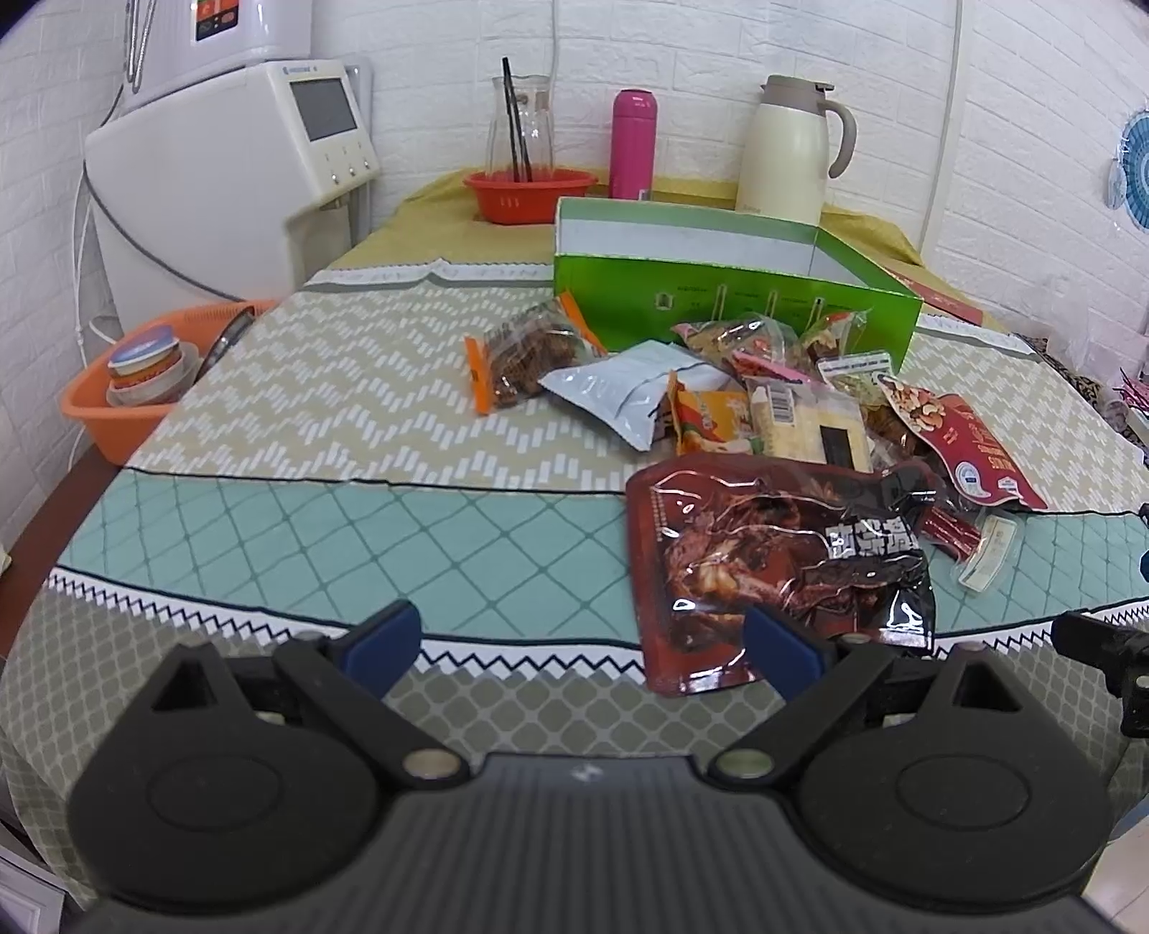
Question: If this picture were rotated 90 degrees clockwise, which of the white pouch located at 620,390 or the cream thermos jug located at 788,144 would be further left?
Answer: the white pouch

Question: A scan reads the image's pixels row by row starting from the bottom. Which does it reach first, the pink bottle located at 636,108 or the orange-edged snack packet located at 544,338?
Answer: the orange-edged snack packet

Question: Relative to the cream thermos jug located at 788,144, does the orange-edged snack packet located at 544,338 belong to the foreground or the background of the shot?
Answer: the foreground

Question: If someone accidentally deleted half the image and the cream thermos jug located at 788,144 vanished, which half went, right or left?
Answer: right

